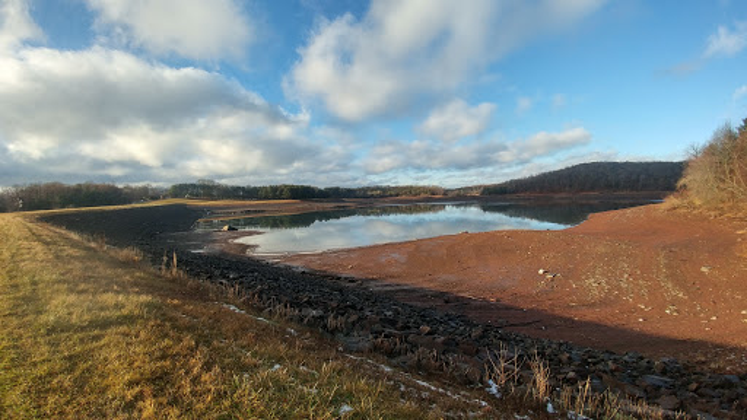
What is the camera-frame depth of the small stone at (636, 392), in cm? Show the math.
Opposite edges: (623, 386), (646, 396)
Actual size across the view ≈ 39.3 cm
Apparent size = sqrt((646 - 623)^2 + (396 - 386)^2) = 25 px
Focal length ≈ 330 px
Distance from the camera = focal length * actual size / apparent size = 330 * 39.3 / 25 = 518.8 cm
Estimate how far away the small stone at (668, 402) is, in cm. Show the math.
Opposite edges: (656, 402), (680, 402)
Actual size across the view ≈ 35.7 cm
Apparent size = 680 - 656 = 24 px
Distance from the camera = focal length * actual size / apparent size = 330 * 35.7 / 24 = 490.9 cm
